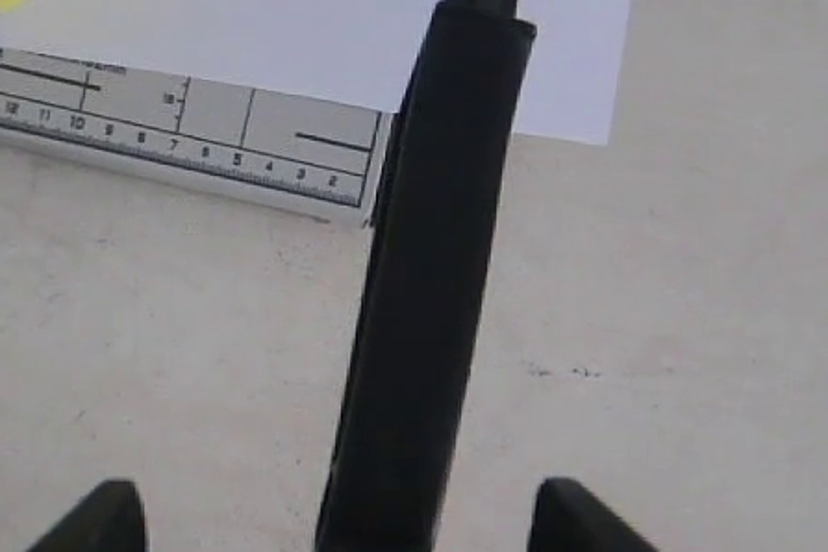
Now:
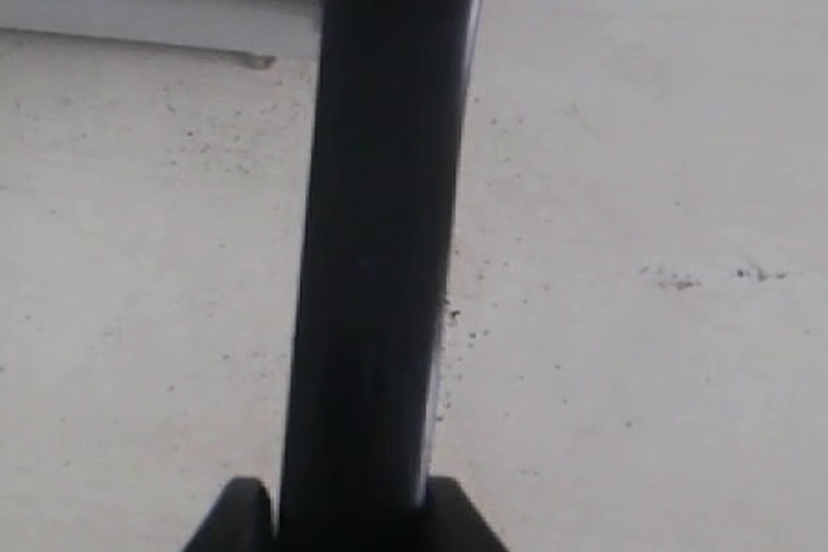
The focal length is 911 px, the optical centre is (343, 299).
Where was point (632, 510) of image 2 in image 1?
[499, 494]
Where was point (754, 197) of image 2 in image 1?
[589, 329]
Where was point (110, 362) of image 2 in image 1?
[219, 377]
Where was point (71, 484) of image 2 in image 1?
[190, 442]
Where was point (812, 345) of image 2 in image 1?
[609, 415]
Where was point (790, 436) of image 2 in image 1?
[591, 463]
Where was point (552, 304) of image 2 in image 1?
[470, 375]
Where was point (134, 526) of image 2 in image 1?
[222, 470]
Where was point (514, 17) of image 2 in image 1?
hidden
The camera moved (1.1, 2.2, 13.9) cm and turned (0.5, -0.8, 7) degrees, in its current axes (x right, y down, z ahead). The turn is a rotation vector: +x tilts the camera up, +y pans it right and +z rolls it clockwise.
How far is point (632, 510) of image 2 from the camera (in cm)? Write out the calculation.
In image 1: (499, 494)
Lens distortion: small
With the camera's turn undone = (499, 494) rotated by (-0.5, 0.8, -7) degrees = (536, 481)
Shift in x = 536 − 632 = -96 px
Pixels from centre = 536 − 343 = 193 px
Depth = (focal length × move right − pixels from centre × move ahead) ÷ shift = (911 × 1.1 − 193 × 13.9) ÷ (-96) = (1002.1 − 2682.7) ÷ (-96) = -1680.6 ÷ (-96) = 17.5 cm
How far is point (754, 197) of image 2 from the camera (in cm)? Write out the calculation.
In image 1: (589, 329)
Lens distortion: small
With the camera's turn undone = (589, 329) rotated by (-0.5, 0.8, -7) degrees = (605, 306)
Shift in x = 605 − 754 = -149 px
Pixels from centre = 605 − 343 = 262 px
Depth = (focal length × move right − pixels from centre × move ahead) ÷ shift = (911 × 1.1 − 262 × 13.9) ÷ (-149) = (1002.1 − 3641.8) ÷ (-149) = -2639.7 ÷ (-149) = 17.7 cm
